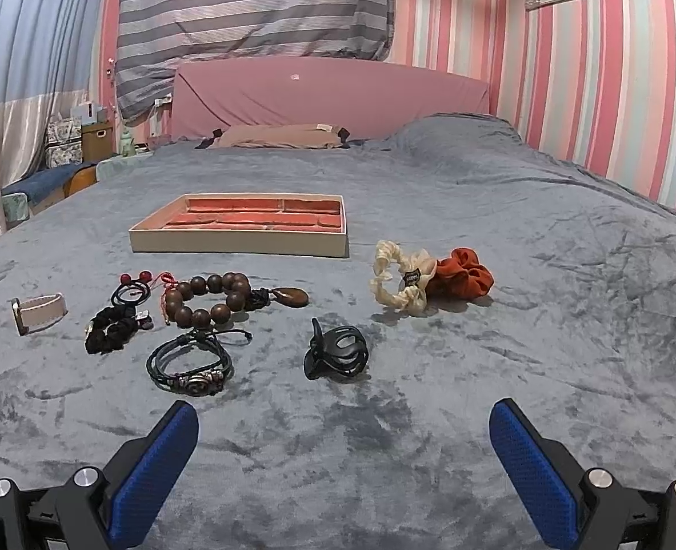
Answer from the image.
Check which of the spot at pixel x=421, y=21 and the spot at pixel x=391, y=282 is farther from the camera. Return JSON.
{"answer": "spot at pixel x=421, y=21"}

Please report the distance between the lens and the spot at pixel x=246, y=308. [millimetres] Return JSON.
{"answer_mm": 356}

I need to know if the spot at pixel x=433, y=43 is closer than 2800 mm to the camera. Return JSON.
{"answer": true}

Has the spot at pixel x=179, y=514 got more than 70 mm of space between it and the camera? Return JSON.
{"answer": true}

